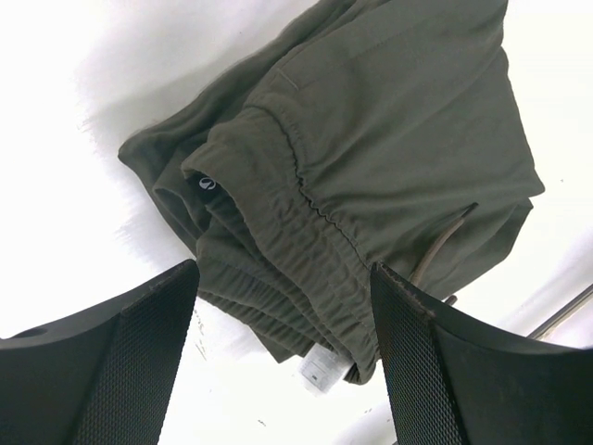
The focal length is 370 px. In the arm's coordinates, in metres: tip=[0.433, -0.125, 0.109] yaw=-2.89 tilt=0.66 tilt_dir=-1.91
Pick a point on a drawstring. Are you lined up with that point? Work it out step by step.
Drawstring: at (417, 275)
Going straight down, the gripper lands at: (255, 237)
Gap right in the picture ≈ 0.112 m
Gap up in the picture ≈ -0.046 m
Picture right, in the arm's axes = (cos(yaw), sin(yaw)) = (cos(-2.89), sin(-2.89)) = (-0.969, -0.249)
Picture up, in the arm's axes = (-sin(yaw), cos(yaw)) = (0.249, -0.969)
Move = gap right × picture right + gap up × picture up = 0.112 × (-0.969, -0.249) + (-0.046) × (0.249, -0.969) = (-0.120, 0.017) m
New position = tip + move = (0.433, -0.125) + (-0.120, 0.017) = (0.313, -0.108) m
Distance to move = √((-0.120)² + 0.017²) = 0.121 m
Lined up (within 0.02 m)? 0.121 ≥ 0.02, so no
